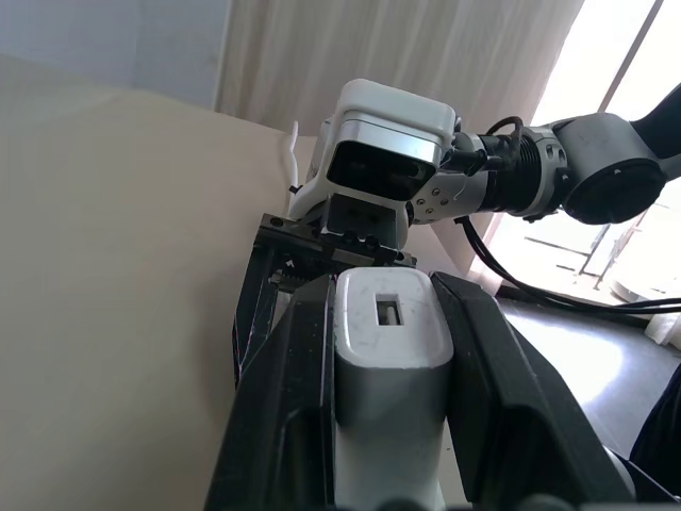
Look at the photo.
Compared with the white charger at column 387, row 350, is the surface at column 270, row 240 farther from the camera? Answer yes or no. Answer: Yes.
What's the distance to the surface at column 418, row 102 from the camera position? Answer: Roughly 15.8 cm from the viewpoint.
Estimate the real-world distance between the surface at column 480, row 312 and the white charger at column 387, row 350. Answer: Around 1.8 cm.
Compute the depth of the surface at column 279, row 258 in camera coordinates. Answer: Roughly 18.8 cm from the viewpoint.
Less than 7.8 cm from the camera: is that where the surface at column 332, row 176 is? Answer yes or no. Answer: No.
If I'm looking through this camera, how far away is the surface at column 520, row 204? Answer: I'd estimate 29.4 cm.
